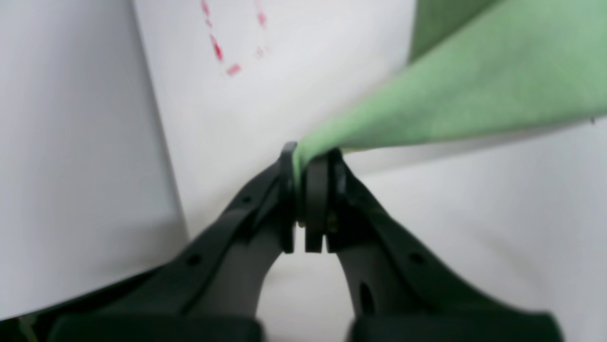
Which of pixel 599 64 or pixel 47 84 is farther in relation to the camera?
pixel 47 84

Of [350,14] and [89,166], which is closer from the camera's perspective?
[350,14]

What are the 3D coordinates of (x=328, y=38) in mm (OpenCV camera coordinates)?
(21, -139, 264)

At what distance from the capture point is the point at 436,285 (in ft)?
0.181

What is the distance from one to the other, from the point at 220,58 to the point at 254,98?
7.6cm

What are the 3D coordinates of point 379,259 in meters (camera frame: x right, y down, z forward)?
(0.019, 0.023, 0.069)

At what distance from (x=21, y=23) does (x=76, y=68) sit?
7.7 cm

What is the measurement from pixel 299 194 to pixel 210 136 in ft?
0.952

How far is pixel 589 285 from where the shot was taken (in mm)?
168

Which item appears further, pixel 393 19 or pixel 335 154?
pixel 393 19

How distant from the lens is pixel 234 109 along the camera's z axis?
0.330 meters

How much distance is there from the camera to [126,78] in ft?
1.371

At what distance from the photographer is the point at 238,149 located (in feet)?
1.093

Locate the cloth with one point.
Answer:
(474, 86)

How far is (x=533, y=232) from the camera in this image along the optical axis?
0.183 m

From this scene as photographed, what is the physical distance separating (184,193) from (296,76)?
0.236 m

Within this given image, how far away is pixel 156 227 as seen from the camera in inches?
17.01

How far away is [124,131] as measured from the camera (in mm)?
407
